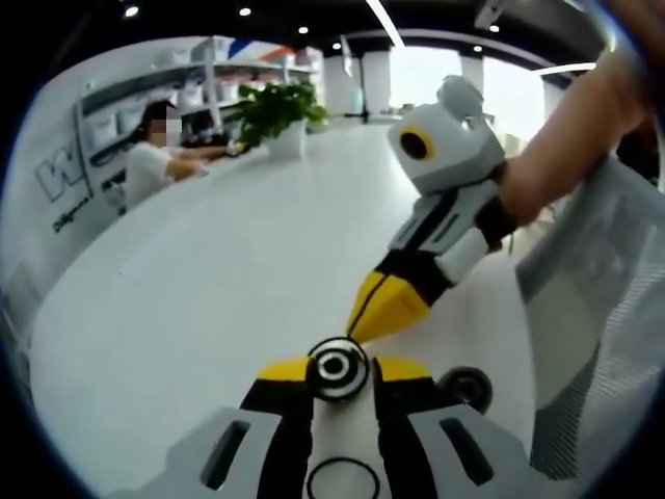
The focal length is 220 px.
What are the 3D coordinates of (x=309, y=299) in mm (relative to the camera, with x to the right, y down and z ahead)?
(-28, 42, 204)

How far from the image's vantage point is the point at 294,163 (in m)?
0.630

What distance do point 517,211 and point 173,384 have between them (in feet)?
1.046

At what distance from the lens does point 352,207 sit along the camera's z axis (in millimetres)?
349

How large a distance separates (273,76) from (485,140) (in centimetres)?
377.4

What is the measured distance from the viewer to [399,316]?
122mm

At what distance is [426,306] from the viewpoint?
0.119 metres

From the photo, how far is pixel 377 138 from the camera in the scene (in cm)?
91.9

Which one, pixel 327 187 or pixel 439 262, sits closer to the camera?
pixel 439 262

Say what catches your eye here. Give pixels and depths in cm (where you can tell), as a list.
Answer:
- person [157,155]
- wheel [338,369]: 12.8 cm

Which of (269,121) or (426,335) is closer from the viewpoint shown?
(426,335)

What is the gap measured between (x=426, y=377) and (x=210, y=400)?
15.8 cm

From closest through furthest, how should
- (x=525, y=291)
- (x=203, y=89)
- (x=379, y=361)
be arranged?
(x=379, y=361), (x=525, y=291), (x=203, y=89)

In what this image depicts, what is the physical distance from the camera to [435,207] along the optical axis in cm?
15.3

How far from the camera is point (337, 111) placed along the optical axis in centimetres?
418.7

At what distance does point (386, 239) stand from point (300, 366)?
207mm

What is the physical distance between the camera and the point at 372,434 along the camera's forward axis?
0.107 m

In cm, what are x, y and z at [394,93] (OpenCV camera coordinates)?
(118.6, -349.8, 370.7)
